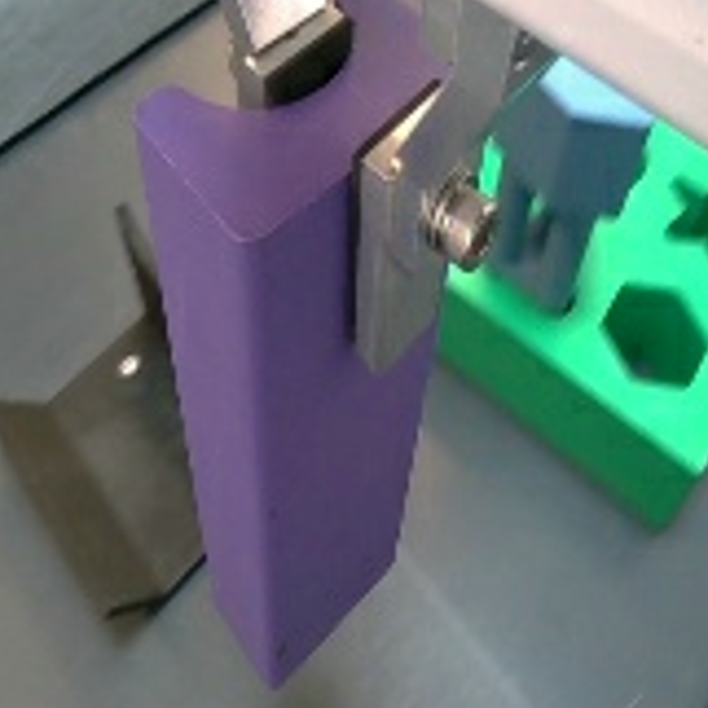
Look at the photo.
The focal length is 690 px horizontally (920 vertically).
[INFO] depth reading for the spot at pixel x=204, y=450: 176 millimeters.
[INFO] the spot at pixel x=358, y=230 depth (from camera): 131 millimeters.
[INFO] the spot at pixel x=573, y=270 depth estimate: 344 millimeters.
[INFO] the spot at pixel x=173, y=477 distance to camera: 366 millimeters.
[INFO] the spot at pixel x=244, y=670 vs the spot at pixel x=354, y=327 nearer: The spot at pixel x=354, y=327.
[INFO] sensor-to-spot at pixel x=481, y=521 distance: 366 millimeters.
[INFO] Euclidean distance the spot at pixel x=173, y=477 to the spot at pixel x=244, y=670: 88 millimeters.
